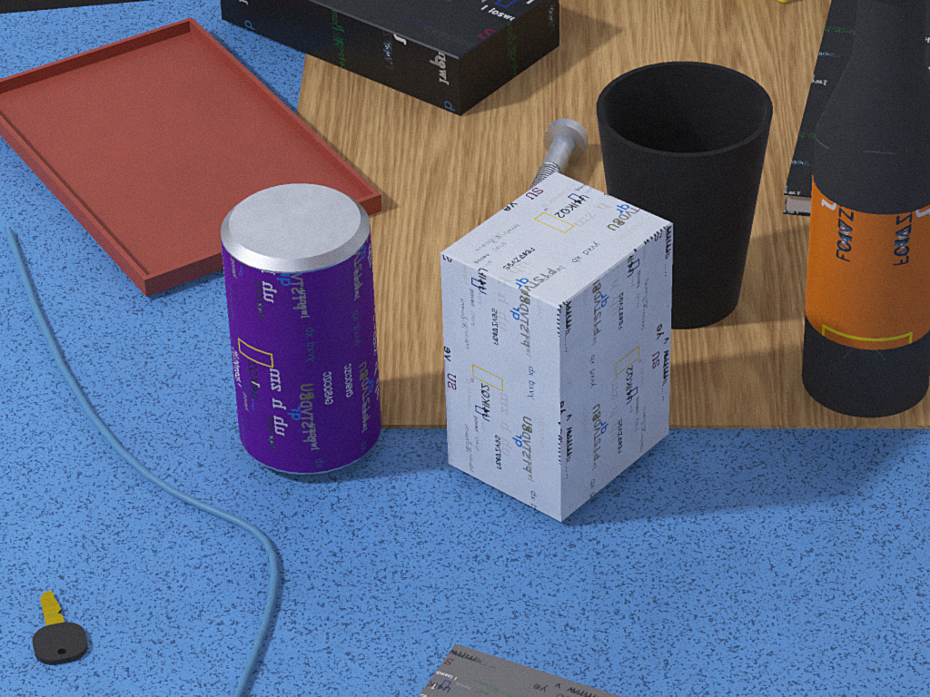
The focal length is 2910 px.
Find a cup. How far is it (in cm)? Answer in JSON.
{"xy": [690, 181], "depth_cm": 134.7}
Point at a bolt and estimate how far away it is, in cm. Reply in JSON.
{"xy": [561, 147], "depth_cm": 151.1}
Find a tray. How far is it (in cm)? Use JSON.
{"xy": [163, 147], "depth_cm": 154.6}
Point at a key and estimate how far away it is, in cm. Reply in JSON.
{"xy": [57, 635], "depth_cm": 124.9}
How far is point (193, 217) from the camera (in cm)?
149.4
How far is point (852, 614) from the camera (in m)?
1.251
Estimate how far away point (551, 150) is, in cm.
151.0
